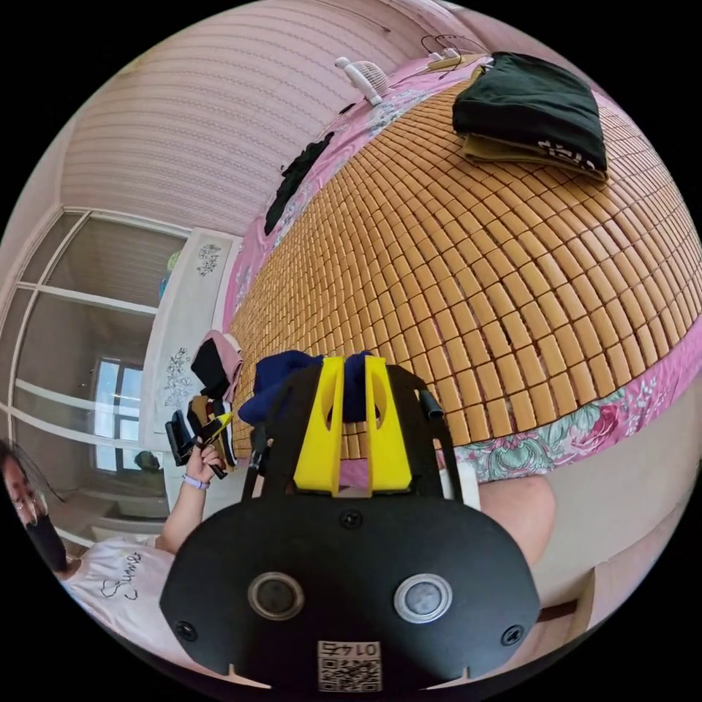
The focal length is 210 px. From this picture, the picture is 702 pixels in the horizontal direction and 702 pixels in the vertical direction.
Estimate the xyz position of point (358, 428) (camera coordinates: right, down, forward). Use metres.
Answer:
(0.011, 0.115, 0.321)

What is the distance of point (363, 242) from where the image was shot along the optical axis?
1.282 feet

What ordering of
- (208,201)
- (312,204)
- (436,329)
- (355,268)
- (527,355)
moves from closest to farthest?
(527,355), (436,329), (355,268), (312,204), (208,201)

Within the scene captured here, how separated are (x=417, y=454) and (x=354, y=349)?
30.1cm

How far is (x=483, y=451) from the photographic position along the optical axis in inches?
7.57

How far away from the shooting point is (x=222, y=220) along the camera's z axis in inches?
59.53

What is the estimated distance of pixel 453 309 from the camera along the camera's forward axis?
240mm

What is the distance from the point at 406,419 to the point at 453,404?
0.585ft

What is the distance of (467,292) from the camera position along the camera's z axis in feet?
0.746

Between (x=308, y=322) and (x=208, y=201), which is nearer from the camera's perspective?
(x=308, y=322)

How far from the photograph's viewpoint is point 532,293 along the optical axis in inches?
6.66

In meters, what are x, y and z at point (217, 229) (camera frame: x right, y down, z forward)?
(-1.359, -1.295, 1.576)

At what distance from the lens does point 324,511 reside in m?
0.045

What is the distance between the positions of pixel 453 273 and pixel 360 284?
0.182m

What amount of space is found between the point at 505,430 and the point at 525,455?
42 mm

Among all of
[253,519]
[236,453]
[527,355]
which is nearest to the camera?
[253,519]

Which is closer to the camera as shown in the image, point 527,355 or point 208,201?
point 527,355

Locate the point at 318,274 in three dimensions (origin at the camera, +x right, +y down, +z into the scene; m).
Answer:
(-0.088, -0.217, 0.510)

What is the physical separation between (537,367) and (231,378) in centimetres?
102.4

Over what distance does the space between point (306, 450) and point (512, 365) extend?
0.728ft

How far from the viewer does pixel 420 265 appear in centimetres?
28.2

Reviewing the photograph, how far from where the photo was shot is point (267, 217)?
3.231ft
